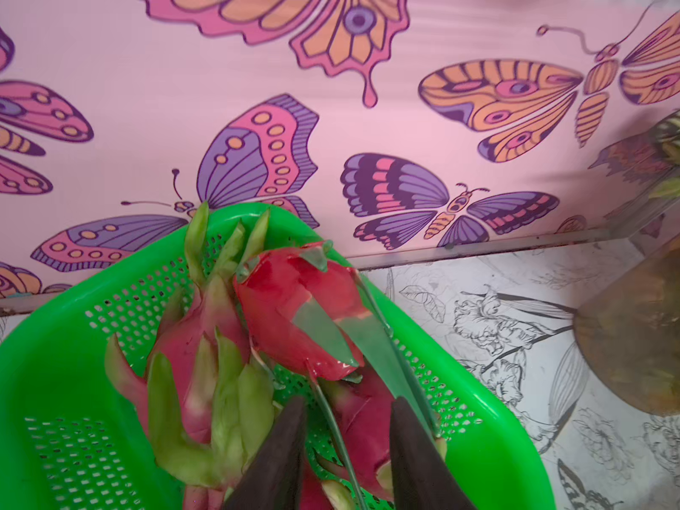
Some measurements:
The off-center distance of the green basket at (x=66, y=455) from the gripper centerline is 0.201 metres to the left.
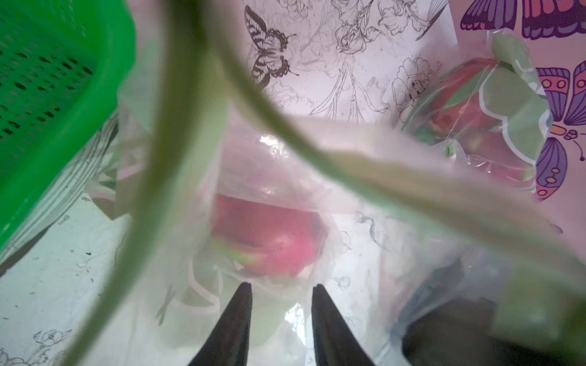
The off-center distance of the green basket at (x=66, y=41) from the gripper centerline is 0.183 metres to the left.
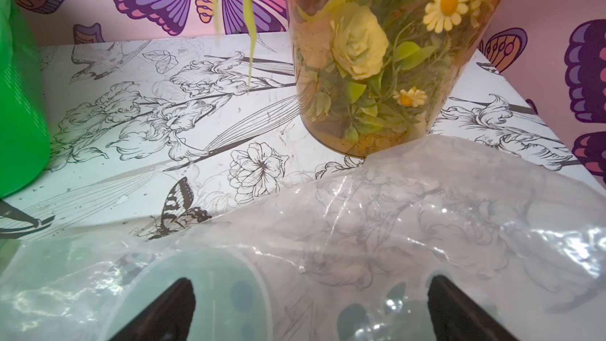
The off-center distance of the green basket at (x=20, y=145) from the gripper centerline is 0.236 metres to the left.
